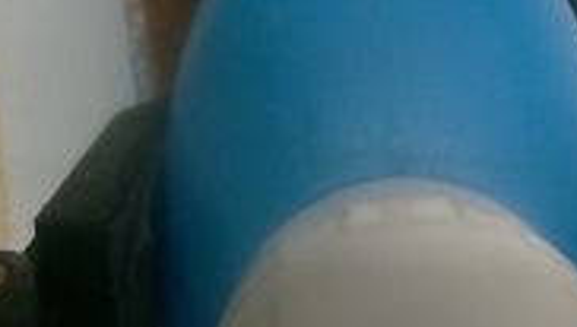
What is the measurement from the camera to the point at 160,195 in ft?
0.293

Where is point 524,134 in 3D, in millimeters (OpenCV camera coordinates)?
(27, -3, 77)

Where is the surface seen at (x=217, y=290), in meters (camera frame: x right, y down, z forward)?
(-0.008, 0.014, 0.079)

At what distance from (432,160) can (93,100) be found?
0.941 feet

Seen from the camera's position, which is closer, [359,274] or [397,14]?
[359,274]

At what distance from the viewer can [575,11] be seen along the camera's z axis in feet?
0.476

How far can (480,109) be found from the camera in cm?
7.6

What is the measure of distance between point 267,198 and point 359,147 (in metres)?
0.011

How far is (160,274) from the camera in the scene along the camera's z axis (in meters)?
0.088

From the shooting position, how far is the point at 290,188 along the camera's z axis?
74 mm

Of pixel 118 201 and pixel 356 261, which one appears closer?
pixel 356 261

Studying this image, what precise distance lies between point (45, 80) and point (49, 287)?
0.929ft

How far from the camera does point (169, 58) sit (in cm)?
16.6

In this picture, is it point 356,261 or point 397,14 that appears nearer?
point 356,261

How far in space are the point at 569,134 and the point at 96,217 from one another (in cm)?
5.5

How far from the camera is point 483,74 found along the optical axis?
0.077 meters

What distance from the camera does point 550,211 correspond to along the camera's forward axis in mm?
77

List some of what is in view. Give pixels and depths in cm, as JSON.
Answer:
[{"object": "blue bottle", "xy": [385, 80], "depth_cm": 7.5}]
